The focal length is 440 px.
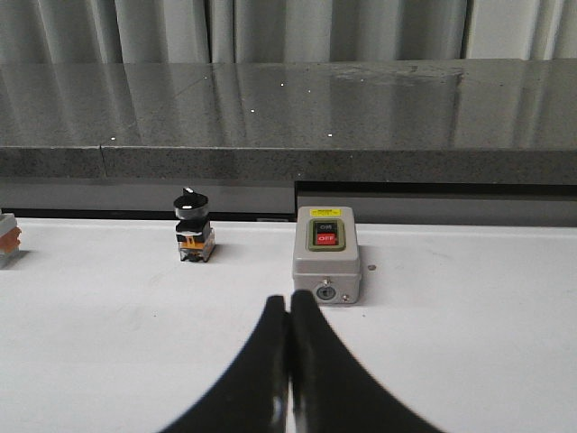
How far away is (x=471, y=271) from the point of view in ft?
1.43

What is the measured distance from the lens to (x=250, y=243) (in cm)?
49.7

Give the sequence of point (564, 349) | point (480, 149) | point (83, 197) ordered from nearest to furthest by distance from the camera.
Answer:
point (564, 349)
point (480, 149)
point (83, 197)

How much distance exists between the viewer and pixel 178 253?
0.48 meters

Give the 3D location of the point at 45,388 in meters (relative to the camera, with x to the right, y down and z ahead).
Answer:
(-0.172, 0.131, 0.321)

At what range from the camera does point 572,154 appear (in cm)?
45.7

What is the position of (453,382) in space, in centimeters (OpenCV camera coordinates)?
(11.8, 12.4, 31.7)

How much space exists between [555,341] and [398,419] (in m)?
0.35

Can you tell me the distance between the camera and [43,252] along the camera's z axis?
48.9 centimetres

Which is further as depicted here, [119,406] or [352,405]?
[119,406]

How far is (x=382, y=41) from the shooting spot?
3.511 feet

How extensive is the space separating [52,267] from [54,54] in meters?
0.86

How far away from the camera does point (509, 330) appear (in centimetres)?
36.1

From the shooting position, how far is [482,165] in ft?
1.55

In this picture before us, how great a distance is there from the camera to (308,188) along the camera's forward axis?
523 mm

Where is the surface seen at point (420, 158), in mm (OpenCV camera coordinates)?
(144, -51, 475)

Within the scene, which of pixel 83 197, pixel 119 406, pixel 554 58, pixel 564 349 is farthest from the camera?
pixel 554 58

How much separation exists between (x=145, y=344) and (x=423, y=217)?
0.33 meters

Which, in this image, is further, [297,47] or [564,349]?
[297,47]

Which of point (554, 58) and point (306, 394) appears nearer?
point (306, 394)

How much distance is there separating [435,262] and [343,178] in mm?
131

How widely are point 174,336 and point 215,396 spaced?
0.32 metres

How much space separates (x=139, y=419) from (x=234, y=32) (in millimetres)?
930
